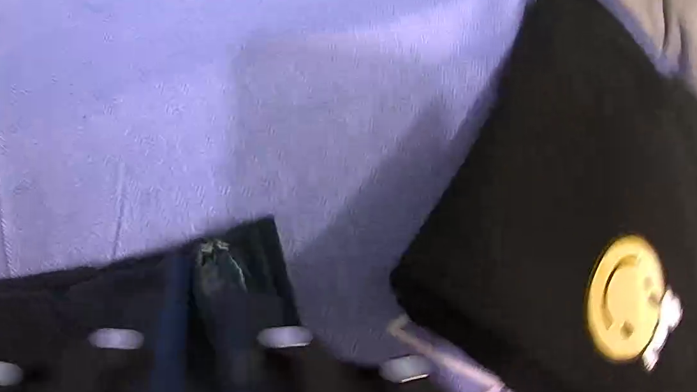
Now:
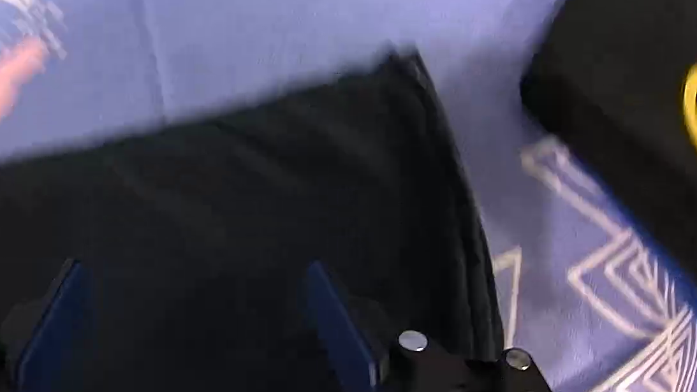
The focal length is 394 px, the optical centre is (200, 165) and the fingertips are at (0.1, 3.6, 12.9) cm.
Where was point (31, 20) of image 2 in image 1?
out of view
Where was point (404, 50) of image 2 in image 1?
[255, 211]
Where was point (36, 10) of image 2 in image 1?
out of view
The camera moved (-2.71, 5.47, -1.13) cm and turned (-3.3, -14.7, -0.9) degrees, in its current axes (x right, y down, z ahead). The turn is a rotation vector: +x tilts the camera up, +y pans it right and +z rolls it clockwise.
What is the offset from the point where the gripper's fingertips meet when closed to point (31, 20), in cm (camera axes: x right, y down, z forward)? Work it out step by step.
Match in image 1: out of view, so can't triangulate
Depth by eye ≈ 26.0 cm
Right of the camera ≈ -12.7 cm
Down from the camera ≈ -10.9 cm
Offset = (right, down, depth) − fingertips = (-12.7, -10.9, 26.0) − (0.1, 3.6, 12.9) = (-12.8, -14.5, 13.1) cm
Between the fingers? no
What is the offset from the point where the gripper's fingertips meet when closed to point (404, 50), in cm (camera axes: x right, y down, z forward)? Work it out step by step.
Match in image 1: (255, 211)
Lens distortion: too large to triangulate
Depth by eye ≈ 15.2 cm
Right of the camera ≈ 9.0 cm
Down from the camera ≈ -5.1 cm
Offset = (right, down, depth) − fingertips = (9.0, -5.1, 15.2) − (0.1, 3.6, 12.9) = (8.9, -8.7, 2.3) cm
Between the fingers? no
